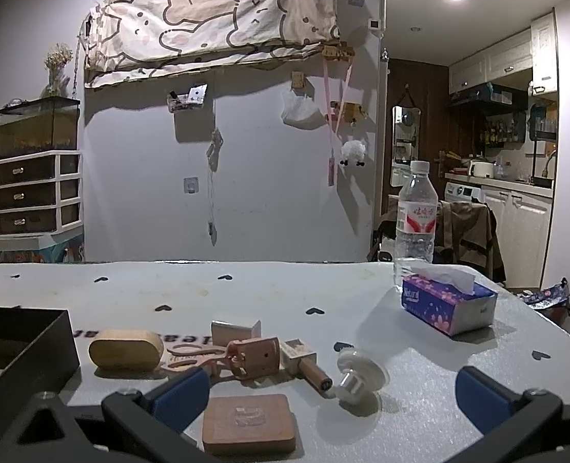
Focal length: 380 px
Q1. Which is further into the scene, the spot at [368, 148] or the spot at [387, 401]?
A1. spot at [368, 148]

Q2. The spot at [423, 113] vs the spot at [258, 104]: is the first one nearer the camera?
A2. no

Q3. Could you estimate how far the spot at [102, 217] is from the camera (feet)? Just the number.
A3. 4.6

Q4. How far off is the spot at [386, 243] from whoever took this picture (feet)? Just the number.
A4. 4.3

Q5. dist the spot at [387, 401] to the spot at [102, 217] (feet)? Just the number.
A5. 4.5

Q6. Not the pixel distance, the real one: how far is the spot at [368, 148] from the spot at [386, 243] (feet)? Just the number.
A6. 1.1

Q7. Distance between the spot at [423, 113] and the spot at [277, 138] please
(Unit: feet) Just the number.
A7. 8.2

